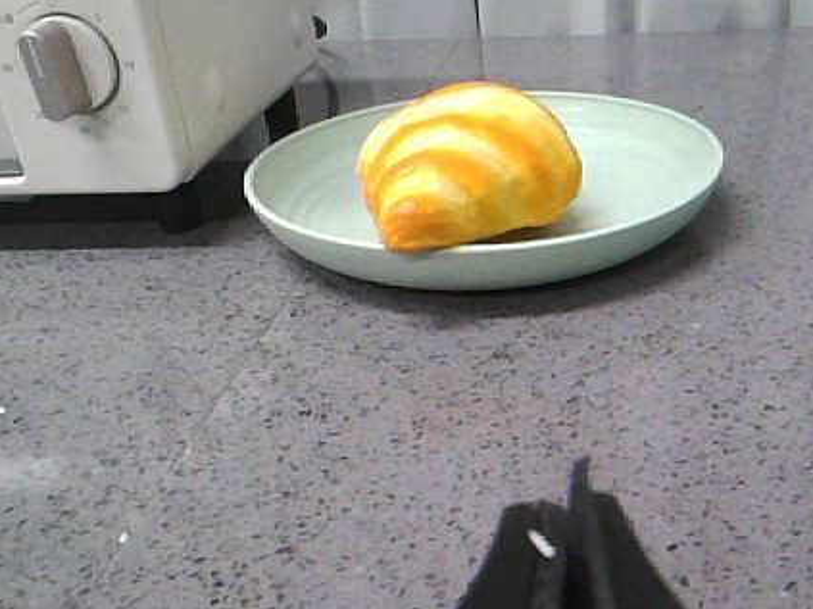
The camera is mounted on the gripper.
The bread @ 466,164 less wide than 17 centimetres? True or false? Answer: true
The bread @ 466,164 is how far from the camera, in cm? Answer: 31.5
